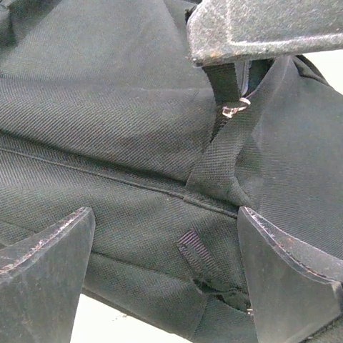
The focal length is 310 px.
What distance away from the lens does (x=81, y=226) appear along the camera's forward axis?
0.128m

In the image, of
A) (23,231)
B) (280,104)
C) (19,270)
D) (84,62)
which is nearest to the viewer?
(19,270)

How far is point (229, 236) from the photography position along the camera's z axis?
0.507ft

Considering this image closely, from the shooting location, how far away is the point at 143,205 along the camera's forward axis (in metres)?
0.154

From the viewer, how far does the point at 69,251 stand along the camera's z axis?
4.44 inches

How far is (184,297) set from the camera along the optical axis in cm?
15.7

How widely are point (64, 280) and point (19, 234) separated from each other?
0.195ft

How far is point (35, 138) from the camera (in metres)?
0.156

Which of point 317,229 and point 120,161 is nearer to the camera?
point 120,161

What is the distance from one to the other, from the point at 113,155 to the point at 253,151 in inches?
3.79

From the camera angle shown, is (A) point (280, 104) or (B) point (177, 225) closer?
(B) point (177, 225)

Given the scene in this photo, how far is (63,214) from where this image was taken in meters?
0.152

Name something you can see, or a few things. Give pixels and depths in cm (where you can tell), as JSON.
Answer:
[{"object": "black zip pull strap", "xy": [226, 82], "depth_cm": 11.0}, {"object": "small metal ring", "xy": [235, 108]}]

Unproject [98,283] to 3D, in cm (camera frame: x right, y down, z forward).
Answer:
(-3.7, 5.8, 15.9)

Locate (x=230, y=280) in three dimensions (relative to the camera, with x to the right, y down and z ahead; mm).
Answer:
(30, 54, 153)

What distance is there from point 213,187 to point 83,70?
0.379 feet

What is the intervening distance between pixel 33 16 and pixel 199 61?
6.79 inches

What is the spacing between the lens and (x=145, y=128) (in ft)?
0.521
